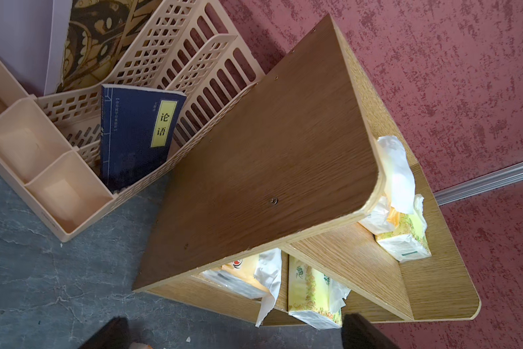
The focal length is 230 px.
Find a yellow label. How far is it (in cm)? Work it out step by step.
Pixel: (168, 105)
Opposite edges: (156, 147), (169, 100)
Apparent span = √((169 - 156)² + (147 - 100)²) = 49 px
Actual span ≈ 8.7 cm
Distance = focal length · actual span / apparent span = 230 · 8.7 / 49 = 40.8 cm
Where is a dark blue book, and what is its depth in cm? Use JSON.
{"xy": [139, 112], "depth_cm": 35.6}
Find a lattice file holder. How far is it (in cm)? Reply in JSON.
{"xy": [37, 138], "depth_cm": 34.1}
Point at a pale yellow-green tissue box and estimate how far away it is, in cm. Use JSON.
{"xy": [404, 243], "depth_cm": 32.3}
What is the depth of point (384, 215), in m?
0.279
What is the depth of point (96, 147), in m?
0.368
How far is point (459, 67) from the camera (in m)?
0.476
